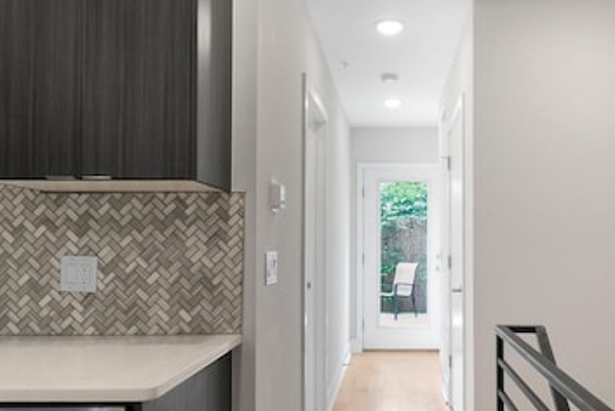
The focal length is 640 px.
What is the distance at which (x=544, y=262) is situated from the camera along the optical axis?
319 centimetres

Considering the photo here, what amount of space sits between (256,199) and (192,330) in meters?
0.50

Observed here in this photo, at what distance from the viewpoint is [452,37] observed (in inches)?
156

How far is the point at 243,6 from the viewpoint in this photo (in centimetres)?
231

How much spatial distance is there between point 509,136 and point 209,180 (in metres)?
1.87

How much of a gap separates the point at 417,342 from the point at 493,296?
150 inches

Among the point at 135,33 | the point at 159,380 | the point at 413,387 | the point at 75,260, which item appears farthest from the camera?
the point at 413,387

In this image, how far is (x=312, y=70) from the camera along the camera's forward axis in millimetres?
3865

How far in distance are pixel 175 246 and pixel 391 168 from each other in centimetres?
497

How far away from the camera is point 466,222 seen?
3.57m

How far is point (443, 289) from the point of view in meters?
5.09

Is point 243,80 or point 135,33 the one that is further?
point 243,80

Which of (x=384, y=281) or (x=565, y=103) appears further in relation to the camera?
(x=384, y=281)

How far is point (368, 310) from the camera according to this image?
22.7 ft

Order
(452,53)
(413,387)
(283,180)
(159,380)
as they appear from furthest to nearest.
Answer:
(413,387) → (452,53) → (283,180) → (159,380)

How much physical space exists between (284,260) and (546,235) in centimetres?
139

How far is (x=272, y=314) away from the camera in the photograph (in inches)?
98.7

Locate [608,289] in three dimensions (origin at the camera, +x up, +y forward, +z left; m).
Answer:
(-0.44, 3.13, -1.57)

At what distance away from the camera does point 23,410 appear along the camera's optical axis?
145cm

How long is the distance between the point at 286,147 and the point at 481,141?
106 centimetres

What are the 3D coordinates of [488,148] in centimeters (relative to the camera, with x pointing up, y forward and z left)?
(30, 327, -95)

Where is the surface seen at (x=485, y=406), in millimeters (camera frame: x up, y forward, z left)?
(-1043, 3164, -920)

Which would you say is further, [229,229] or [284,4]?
[284,4]
